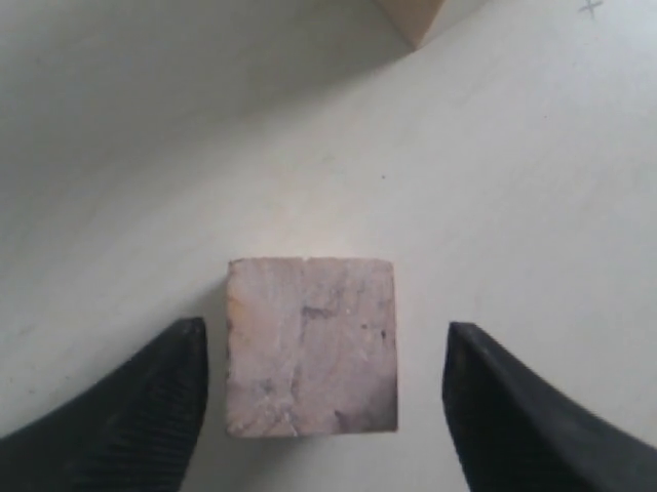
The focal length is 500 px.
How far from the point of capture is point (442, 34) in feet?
0.56

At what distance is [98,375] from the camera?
0.479 ft

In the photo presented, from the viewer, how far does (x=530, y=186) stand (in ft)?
0.54

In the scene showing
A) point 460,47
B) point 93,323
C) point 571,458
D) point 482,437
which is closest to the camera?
point 571,458

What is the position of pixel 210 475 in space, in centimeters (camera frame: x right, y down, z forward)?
(-3.3, 7.2, 14.5)

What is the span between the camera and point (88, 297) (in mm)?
148

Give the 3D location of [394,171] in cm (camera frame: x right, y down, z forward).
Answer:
(2.2, -1.7, 16.2)

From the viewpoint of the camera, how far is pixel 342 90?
0.537 feet

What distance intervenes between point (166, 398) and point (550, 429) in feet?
0.21

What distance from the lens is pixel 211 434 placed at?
0.15m

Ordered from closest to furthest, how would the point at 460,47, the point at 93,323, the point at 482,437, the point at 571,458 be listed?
1. the point at 571,458
2. the point at 482,437
3. the point at 93,323
4. the point at 460,47

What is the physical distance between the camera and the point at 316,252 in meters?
0.16

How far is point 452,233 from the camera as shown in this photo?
0.16 meters

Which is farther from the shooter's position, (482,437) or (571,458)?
(482,437)

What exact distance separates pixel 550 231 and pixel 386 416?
0.09 m

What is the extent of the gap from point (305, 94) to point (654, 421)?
0.496ft

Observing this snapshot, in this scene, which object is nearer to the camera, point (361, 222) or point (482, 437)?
point (482, 437)

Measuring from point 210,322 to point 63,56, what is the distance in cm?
9.3

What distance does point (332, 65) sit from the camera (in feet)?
0.54

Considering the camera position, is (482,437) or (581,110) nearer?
(482,437)

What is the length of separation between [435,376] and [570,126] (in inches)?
3.69

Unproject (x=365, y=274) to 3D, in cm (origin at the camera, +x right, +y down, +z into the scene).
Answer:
(0.9, 1.2, 11.7)

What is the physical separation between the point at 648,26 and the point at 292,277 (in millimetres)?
157
